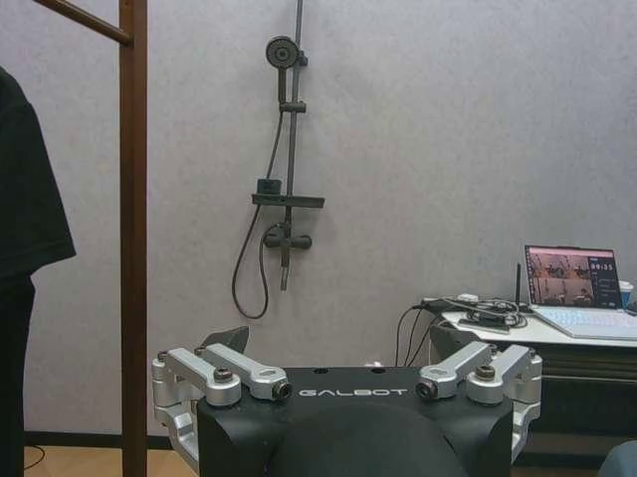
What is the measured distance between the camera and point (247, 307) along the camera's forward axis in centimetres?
165.9

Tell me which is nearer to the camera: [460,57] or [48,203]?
[48,203]

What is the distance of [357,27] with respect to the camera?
5.123ft

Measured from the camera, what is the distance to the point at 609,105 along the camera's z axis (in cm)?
160.4

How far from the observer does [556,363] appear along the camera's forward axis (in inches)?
45.91

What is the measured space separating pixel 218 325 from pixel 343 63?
1205mm

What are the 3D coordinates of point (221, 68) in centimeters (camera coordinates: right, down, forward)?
(-40.3, -70.8, 156.9)

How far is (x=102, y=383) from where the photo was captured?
1.682 meters

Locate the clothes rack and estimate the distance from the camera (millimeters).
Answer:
[132, 228], 804 millimeters

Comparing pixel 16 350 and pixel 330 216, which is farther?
pixel 330 216

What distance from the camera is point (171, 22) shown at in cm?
155.0

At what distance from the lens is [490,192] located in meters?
1.630

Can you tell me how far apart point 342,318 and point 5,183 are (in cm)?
141.3

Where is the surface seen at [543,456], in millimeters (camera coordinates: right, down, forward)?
(864, 830, 1510)

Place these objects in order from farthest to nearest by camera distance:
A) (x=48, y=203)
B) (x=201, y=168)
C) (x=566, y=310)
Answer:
(x=201, y=168)
(x=566, y=310)
(x=48, y=203)

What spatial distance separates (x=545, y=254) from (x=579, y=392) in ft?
1.671

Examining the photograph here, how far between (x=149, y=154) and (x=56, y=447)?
134.1 cm

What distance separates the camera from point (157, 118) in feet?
5.195
